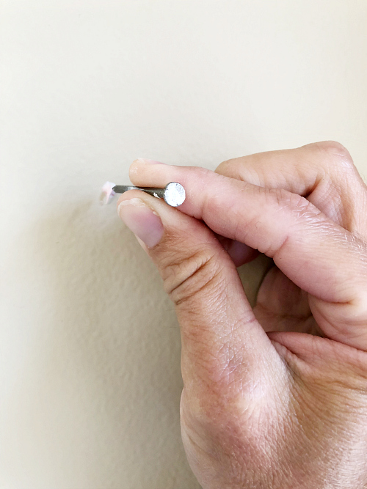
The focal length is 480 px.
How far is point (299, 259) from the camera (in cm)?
15.5
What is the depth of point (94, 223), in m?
0.180
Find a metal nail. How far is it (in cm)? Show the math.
Position in the image: (165, 193)
Edges: (113, 187), (185, 195)
Size in pixels = √((185 - 113)² + (195 - 187)²) = 72 px
Actual size ≈ 2.3 cm
Depth = focal length · actual size / size in pixels = 480 · 2.3 / 72 = 15.3 cm
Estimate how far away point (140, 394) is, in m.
0.183
